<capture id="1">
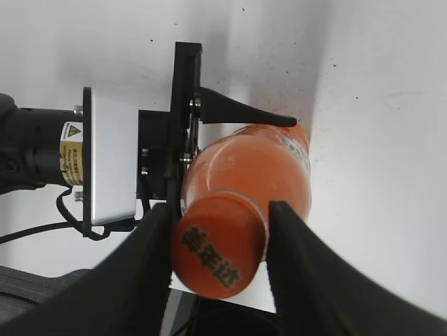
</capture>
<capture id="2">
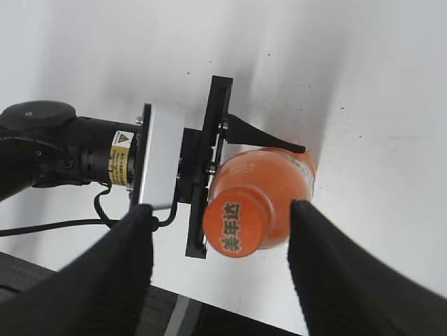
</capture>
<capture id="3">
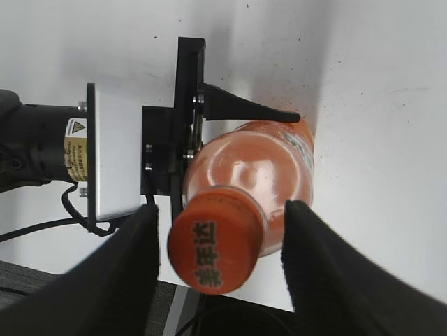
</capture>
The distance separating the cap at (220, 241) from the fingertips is 19 mm.
